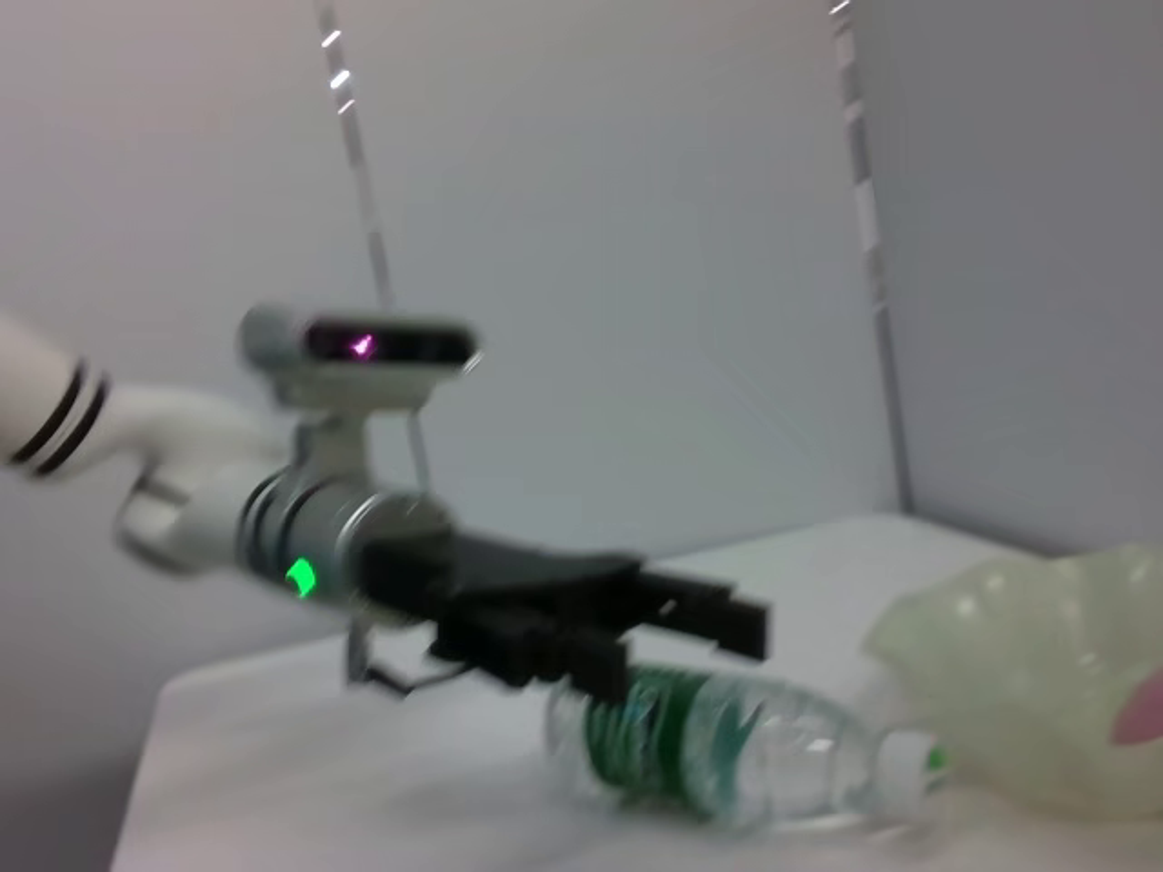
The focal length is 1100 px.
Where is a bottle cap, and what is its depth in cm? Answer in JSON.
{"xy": [911, 762], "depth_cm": 42.5}
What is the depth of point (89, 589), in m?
0.815
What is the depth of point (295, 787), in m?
0.582
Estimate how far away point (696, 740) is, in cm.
46.4
